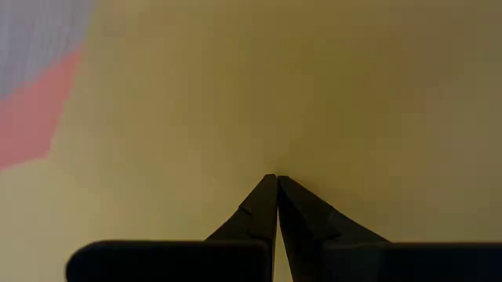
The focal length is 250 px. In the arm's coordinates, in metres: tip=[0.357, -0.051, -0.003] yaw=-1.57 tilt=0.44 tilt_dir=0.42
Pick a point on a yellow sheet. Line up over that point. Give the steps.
Yellow sheet: pixel (314, 86)
Where the gripper would land: (276, 187)
Gap right in the picture ≈ 0.016 m
Gap up in the picture ≈ 0.041 m
Picture right, in the arm's axes = (cos(yaw), sin(yaw)) = (cos(-1.57), sin(-1.57)) = (0.001, -1.000)
Picture up, in the arm's axes = (-sin(yaw), cos(yaw)) = (1.000, 0.001)
Move = gap right · picture right + gap up · picture up = 0.016 · (0.001, -1.000) + 0.041 · (1.000, 0.001) = (0.041, -0.016) m
Goal = tip + move = (0.357, -0.051) + (0.041, -0.016) = (0.398, -0.067) m
Distance to move = √(0.041² + (-0.016)²) = 0.044 m
Lined up to begin with (within 0.02 m)? 0.044 ≥ 0.02, so no
